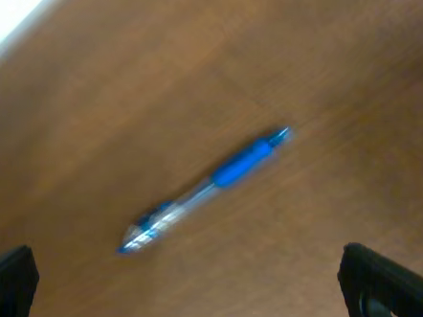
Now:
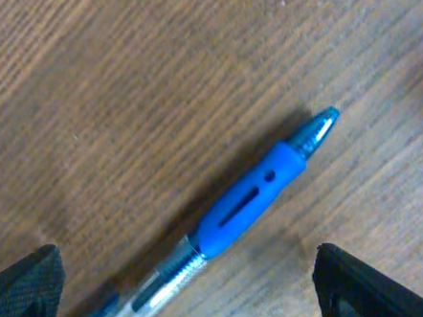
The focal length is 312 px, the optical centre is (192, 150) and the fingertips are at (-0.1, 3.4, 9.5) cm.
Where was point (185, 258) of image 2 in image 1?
[204, 185]
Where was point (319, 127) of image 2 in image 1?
[281, 135]
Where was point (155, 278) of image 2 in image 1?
[189, 193]
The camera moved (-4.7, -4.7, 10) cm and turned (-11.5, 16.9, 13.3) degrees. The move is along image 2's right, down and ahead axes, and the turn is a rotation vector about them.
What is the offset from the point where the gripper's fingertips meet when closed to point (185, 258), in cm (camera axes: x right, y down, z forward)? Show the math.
Same point in image 1: (204, 185)
Lens distortion: small
Corrected for the turn = (204, 185) rotated by (11.5, -16.9, -13.3) degrees = (111, 130)
Shift in y = 130 − 258 = -128 px
Pixels from centre = 130 − 150 = -20 px
Depth = (focal length × move down − pixels from centre × move ahead) ÷ shift = (312 × (-4.7) − (-20) × 10) ÷ (-128) = (-1466.4 − (-200)) ÷ (-128) = -1266.4 ÷ (-128) = 9.9 cm
Right of the camera = (x − centre x) × depth ÷ focal length = (185 − 192) × 9.9 ÷ 312 = -0.2 cm
Down from the camera = (y − centre y) × depth ÷ focal length = (258 − 150) × 9.9 ÷ 312 = 3.4 cm
Offset = (right, down, depth) − fingertips = (-0.2, 3.4, 9.9) − (-0.1, 3.4, 9.5) = (-0.1, 0.0, 0.4) cm
Between the fingers? yes
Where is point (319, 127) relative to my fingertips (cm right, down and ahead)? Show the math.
Same point in image 1: (281, 135)
Lens distortion: small
Corrected for the turn = (281, 135) rotated by (11.5, -16.9, -13.3) degrees = (175, 63)
Shift in x = 175 − 319 = -144 px
Pixels from centre = 175 − 192 = -17 px
Depth = (focal length × move right − pixels from centre × move ahead) ÷ shift = (312 × (-4.7) − (-17) × 10) ÷ (-144) = (-1466.4 − (-170)) ÷ (-144) = -1296.4 ÷ (-144) = 9.0 cm
Right of the camera = (x − centre x) × depth ÷ focal length = (319 − 192) × 9.0 ÷ 312 = 3.7 cm
Down from the camera = (y − centre y) × depth ÷ focal length = (127 − 150) × 9.0 ÷ 312 = -0.7 cm
Offset = (right, down, depth) − fingertips = (3.7, -0.7, 9.0) − (-0.1, 3.4, 9.5) = (3.8, -4.1, -0.5) cm
Between the fingers? no
